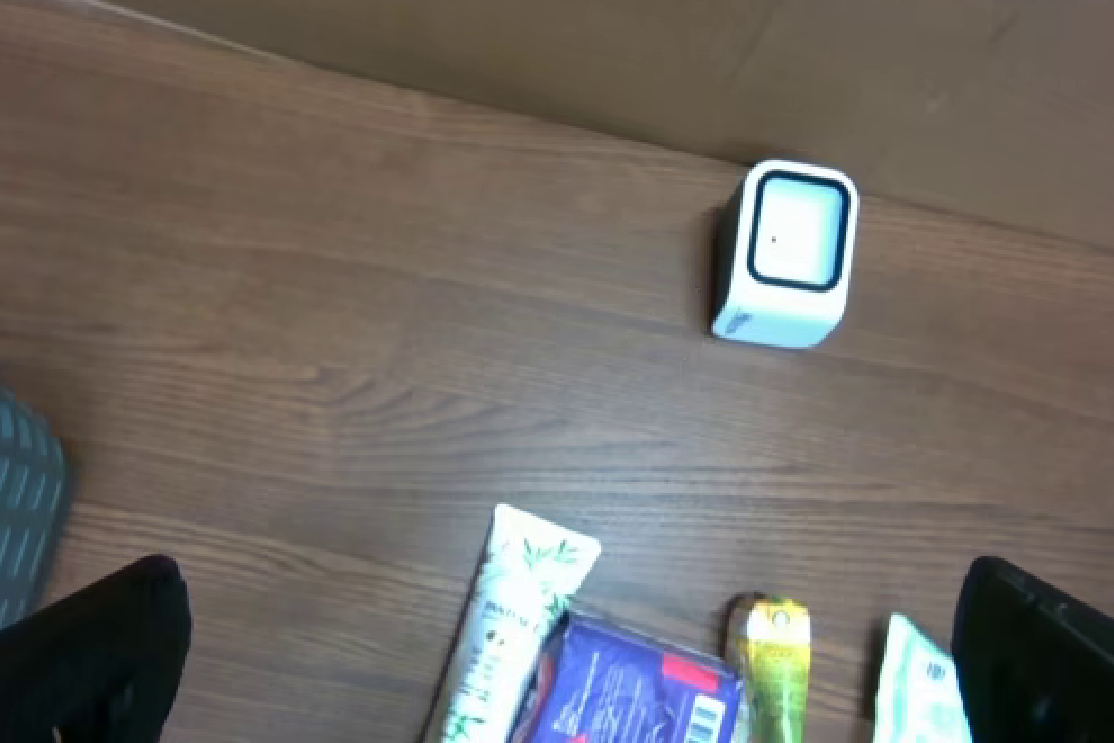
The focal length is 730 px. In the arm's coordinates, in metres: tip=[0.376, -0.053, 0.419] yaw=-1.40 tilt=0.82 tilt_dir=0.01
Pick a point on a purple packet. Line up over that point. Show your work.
Purple packet: at (629, 690)
Going straight down, the gripper lands at: (447, 601)
Gap right in the image ≈ 0.109 m
Gap up in the image ≈ -0.049 m
Image right, in the arm's axes = (cos(yaw), sin(yaw)) = (cos(-1.40), sin(-1.40)) = (0.170, -0.985)
Image up, in the arm's axes = (-sin(yaw), cos(yaw)) = (0.985, 0.170)
Move = gap right × image right + gap up × image up = 0.109 × (0.170, -0.985) + (-0.049) × (0.985, 0.170) = (-0.030, -0.116) m
New position = tip + move = (0.376, -0.053) + (-0.030, -0.116) = (0.346, -0.169) m
Distance to move = √((-0.030)² + (-0.116)²) = 0.120 m
Already lined up (within 0.02 m)? 0.120 ≥ 0.02, so no
